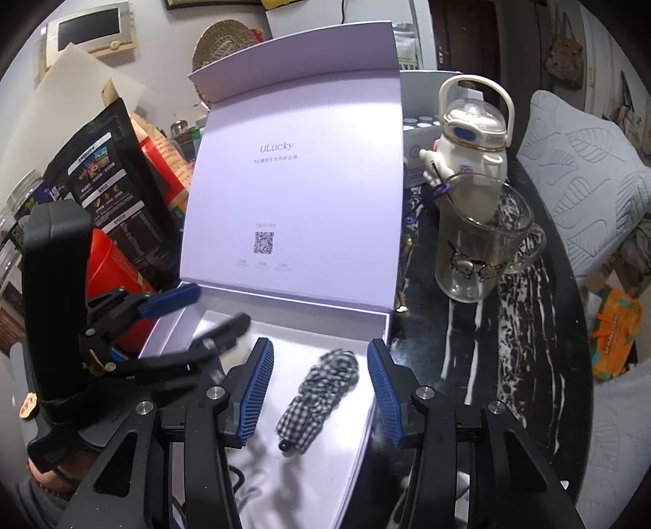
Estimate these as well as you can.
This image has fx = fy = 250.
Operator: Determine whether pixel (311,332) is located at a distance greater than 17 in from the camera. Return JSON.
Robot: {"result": false}
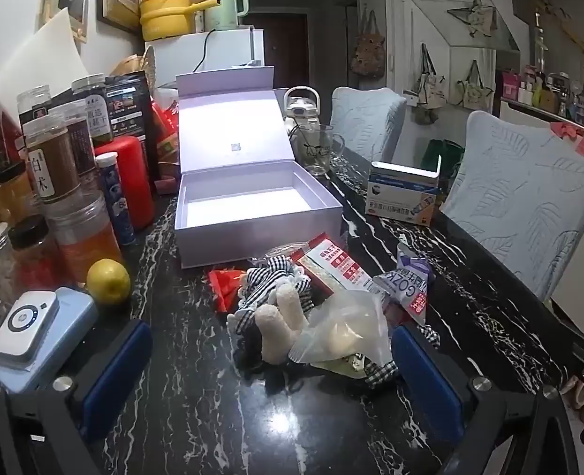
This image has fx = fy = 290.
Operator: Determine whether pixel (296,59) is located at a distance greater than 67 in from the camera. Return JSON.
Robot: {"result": true}
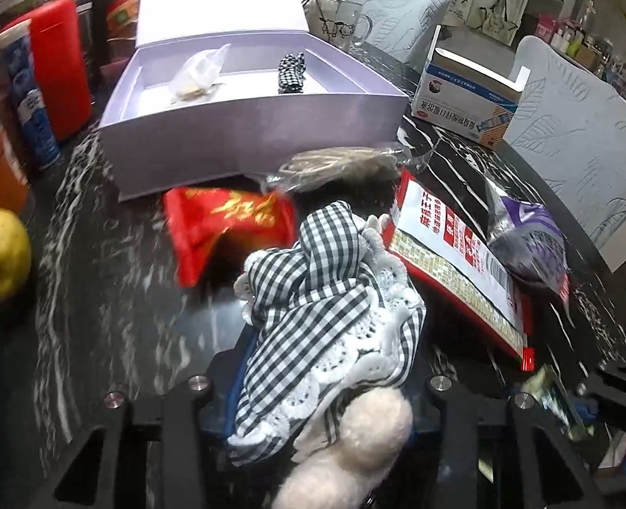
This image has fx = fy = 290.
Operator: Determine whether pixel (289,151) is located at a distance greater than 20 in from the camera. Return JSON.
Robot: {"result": false}
